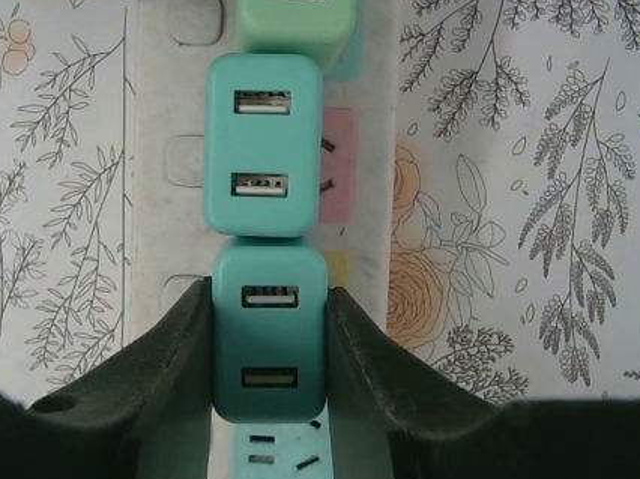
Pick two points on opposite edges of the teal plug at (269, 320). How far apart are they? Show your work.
Physical size ≈ 4.0 cm
Edge pixels: (269, 241), (269, 421)
Apparent size = 421 - 241 = 180 px
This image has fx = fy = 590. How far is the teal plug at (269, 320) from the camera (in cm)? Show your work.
Distance from the camera = focal length * physical size / apparent size = 590 * 4.0 / 180 = 13.1 cm
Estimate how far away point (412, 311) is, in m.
0.206
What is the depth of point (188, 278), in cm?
17.7
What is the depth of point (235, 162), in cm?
12.8
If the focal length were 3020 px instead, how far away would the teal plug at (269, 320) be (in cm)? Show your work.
Distance from the camera = focal length * physical size / apparent size = 3020 * 4.0 / 180 = 67.1 cm
